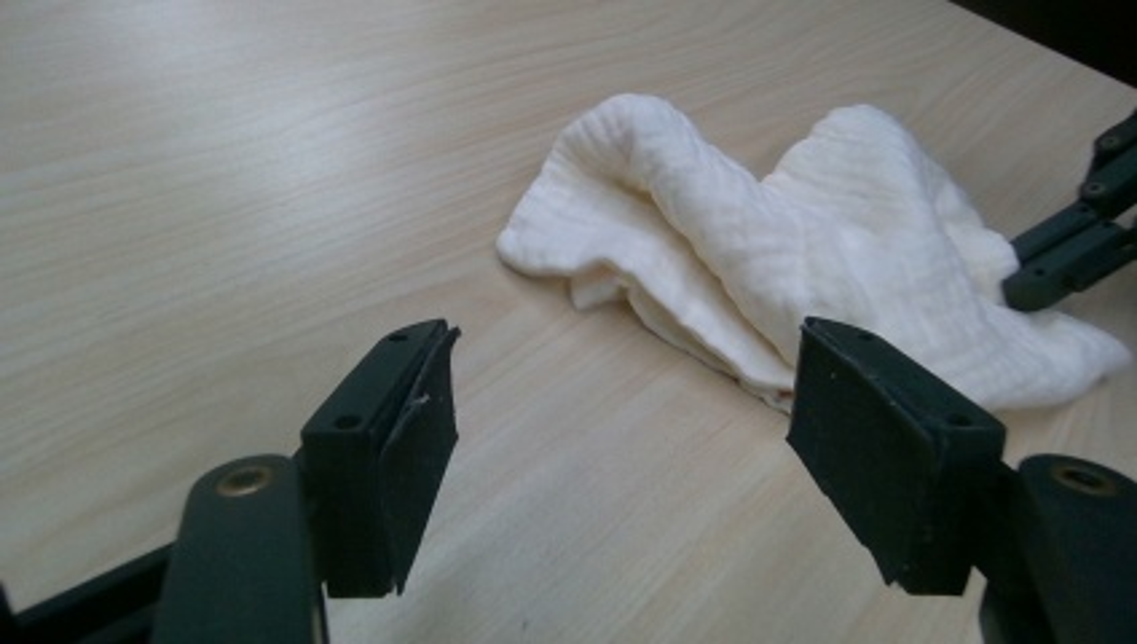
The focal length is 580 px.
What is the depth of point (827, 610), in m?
0.150
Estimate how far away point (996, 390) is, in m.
0.189
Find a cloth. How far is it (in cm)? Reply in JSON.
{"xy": [805, 229], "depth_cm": 19.6}
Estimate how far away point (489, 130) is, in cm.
25.5
